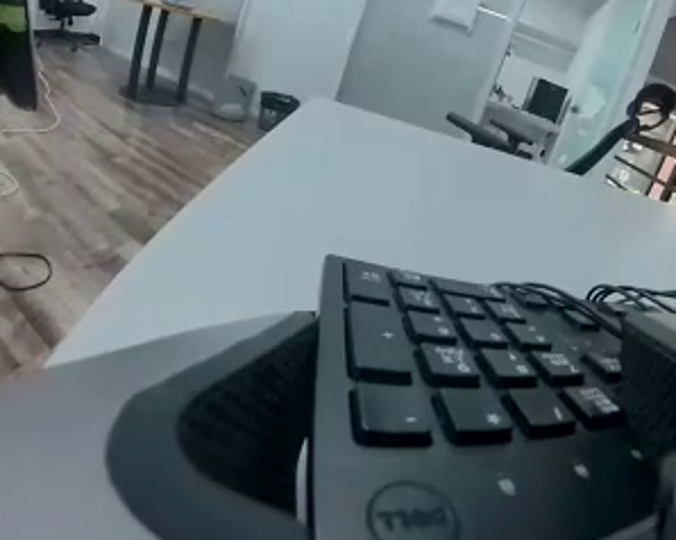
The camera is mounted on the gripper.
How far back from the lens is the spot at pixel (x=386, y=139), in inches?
Around 18.8 in.

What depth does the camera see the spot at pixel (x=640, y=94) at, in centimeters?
Around 71.3 cm.

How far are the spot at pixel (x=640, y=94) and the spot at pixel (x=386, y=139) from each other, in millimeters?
Around 988 mm.

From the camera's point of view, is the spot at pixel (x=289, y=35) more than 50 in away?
Yes.

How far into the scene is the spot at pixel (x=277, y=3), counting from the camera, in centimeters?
Around 236.9 cm.

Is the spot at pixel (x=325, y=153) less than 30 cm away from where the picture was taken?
No.

